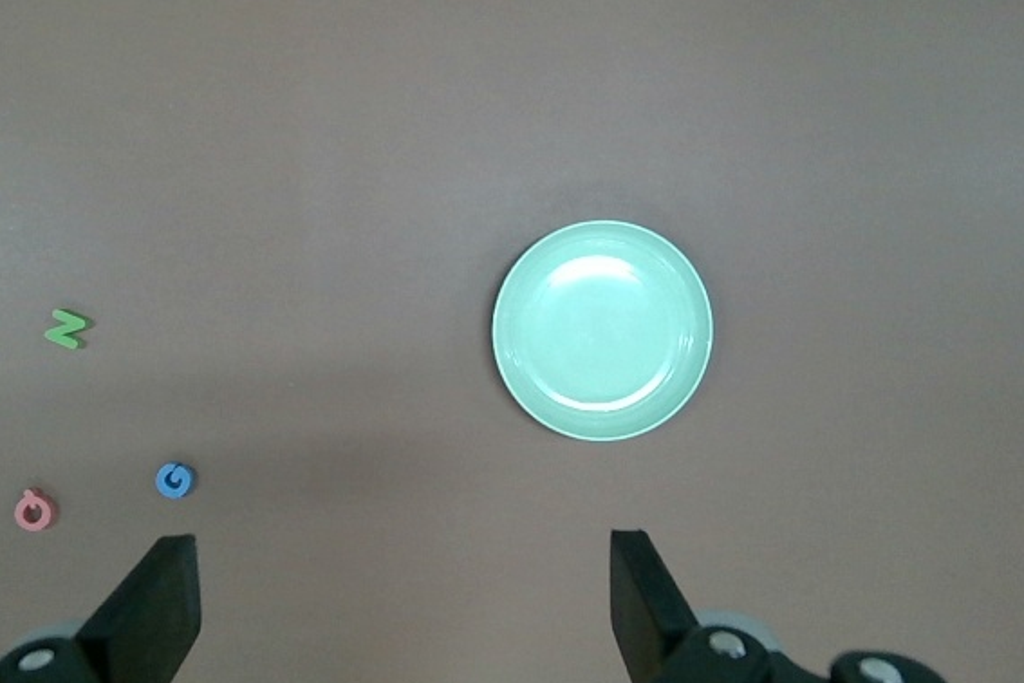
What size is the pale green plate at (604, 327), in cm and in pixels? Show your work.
Real size ≈ 19.6 cm
Opposite edges: (493, 330), (712, 330)
Apparent size = 712 - 493 = 219 px
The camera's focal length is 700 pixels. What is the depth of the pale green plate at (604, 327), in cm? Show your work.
Depth = focal length × real size / apparent size = 700 × 19.6 / 219 = 62.6 cm
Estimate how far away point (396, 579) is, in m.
0.649
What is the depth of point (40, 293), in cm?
64.0
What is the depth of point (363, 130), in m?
0.638
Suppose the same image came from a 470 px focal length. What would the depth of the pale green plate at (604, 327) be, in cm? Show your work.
Depth = focal length × real size / apparent size = 470 × 19.6 / 219 = 42.1 cm
